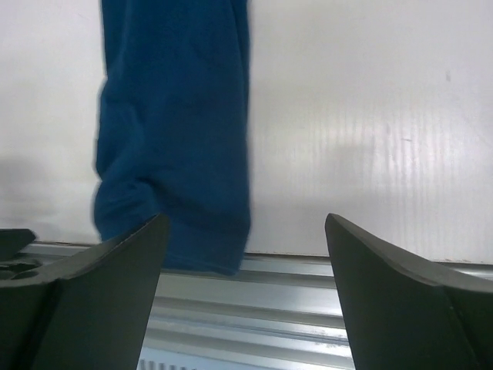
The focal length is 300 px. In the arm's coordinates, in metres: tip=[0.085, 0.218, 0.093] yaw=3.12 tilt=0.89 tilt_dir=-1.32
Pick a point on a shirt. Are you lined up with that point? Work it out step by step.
Shirt: at (174, 132)
Where the gripper would land if lowered straight down: (284, 203)
Error right in the picture ≈ -0.082 m
Error up in the picture ≈ 0.056 m
Picture right, in the arm's axes = (cos(yaw), sin(yaw)) = (cos(3.12), sin(3.12)) = (-1.000, 0.022)
Picture up, in the arm's axes = (-sin(yaw), cos(yaw)) = (-0.022, -1.000)
Move = error right × picture right + error up × picture up = -0.082 × (-1.000, 0.022) + 0.056 × (-0.022, -1.000) = (0.081, -0.058) m
Goal = tip + move = (0.085, 0.218) + (0.081, -0.058) = (0.166, 0.160) m
Distance to move = √(0.081² + (-0.058)²) = 0.100 m
Lined up (within 0.02 m)? 0.100 ≥ 0.02, so no
